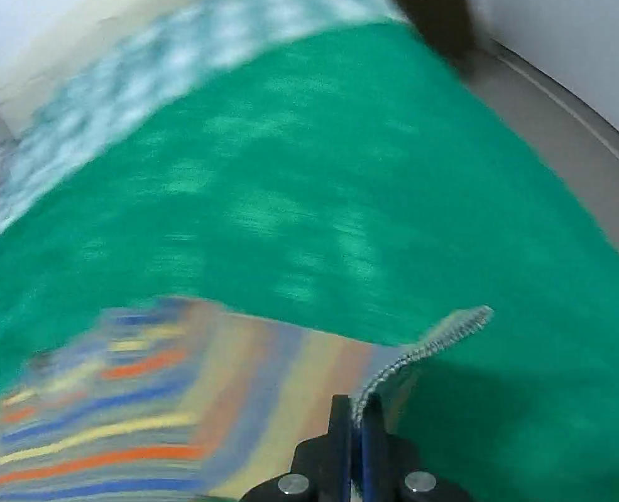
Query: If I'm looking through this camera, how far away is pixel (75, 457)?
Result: Pixel (75, 457) is at a depth of 30.3 cm.
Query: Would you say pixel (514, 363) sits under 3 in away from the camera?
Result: no
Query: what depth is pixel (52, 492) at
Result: Pixel (52, 492) is at a depth of 28.5 cm.
